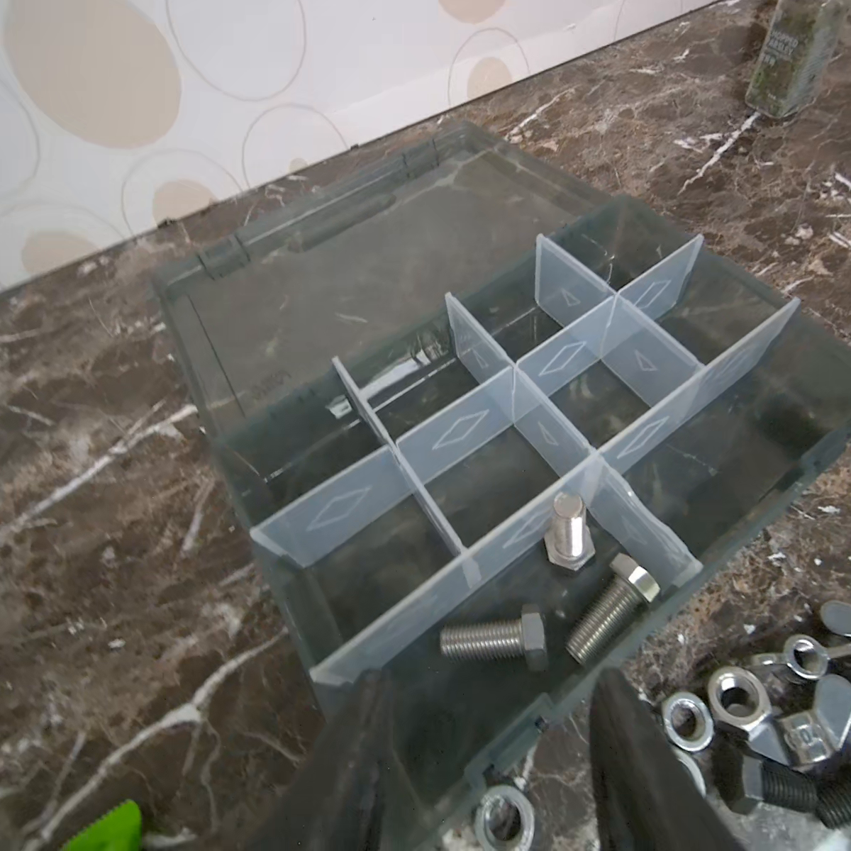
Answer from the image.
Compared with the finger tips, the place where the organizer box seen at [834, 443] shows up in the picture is higher.
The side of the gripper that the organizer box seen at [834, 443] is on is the right.
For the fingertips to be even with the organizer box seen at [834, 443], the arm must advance 132 mm.
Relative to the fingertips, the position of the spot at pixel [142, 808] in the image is lower.
